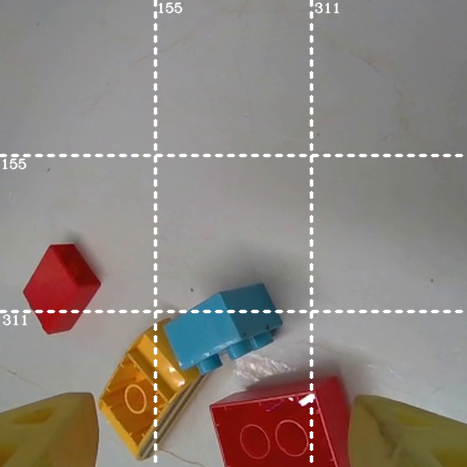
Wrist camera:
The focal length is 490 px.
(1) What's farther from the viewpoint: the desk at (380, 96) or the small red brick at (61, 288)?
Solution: The more distant is the small red brick.
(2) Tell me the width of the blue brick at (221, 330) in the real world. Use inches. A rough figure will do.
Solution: 1 inch wide.
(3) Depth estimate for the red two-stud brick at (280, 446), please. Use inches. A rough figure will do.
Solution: Maybe 7 inches.
